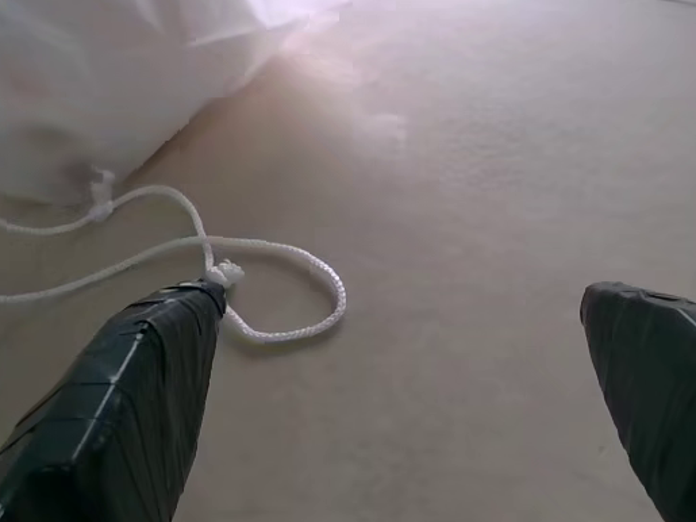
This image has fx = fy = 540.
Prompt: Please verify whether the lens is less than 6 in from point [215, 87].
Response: No.

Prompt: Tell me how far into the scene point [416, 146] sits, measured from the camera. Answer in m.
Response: 0.225 m.

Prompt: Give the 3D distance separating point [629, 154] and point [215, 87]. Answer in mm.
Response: 170 mm.

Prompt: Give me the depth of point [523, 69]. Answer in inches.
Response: 9.8 in.

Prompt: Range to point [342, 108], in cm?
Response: 24.6 cm.

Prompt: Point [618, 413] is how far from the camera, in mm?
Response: 87 mm.

